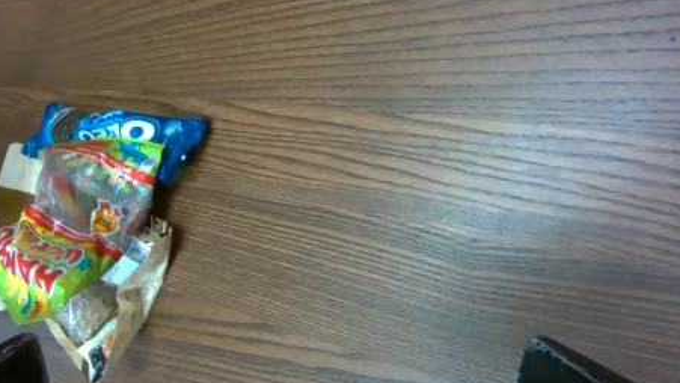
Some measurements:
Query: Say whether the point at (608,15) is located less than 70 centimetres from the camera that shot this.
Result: Yes
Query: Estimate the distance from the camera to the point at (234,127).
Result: Approximately 38.3 centimetres
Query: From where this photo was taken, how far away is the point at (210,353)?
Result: Approximately 38.4 centimetres
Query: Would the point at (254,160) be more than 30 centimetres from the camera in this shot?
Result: Yes
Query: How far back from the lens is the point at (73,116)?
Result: Approximately 40.4 centimetres
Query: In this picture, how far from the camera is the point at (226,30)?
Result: Approximately 38.8 centimetres
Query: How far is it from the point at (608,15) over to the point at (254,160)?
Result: Approximately 24.5 centimetres
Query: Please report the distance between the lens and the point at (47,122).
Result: Approximately 41.7 centimetres
